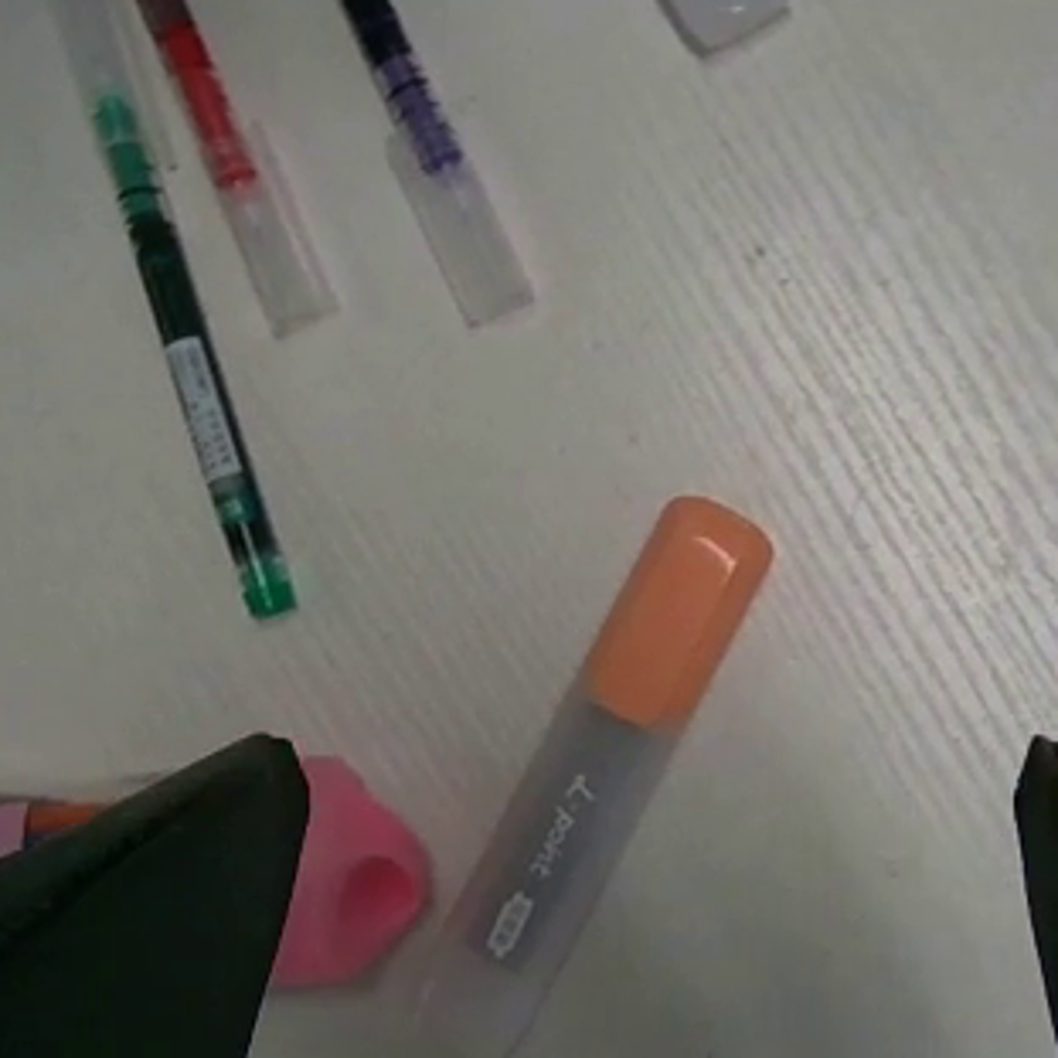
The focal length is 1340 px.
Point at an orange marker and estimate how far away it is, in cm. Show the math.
Position in the image: (590, 784)
Edge pixels: (454, 1042), (731, 511)
Size in the image = sqrt((731 - 454)^2 + (1042 - 511)^2) = 599 px
True size ≈ 11.9 cm
Distance = focal length * true size / size in the image = 1340 * 11.9 / 599 = 26.6 cm
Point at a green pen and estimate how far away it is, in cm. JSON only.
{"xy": [83, 8], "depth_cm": 28.2}
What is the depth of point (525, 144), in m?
0.28
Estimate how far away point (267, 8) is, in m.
0.28
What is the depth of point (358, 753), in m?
0.27
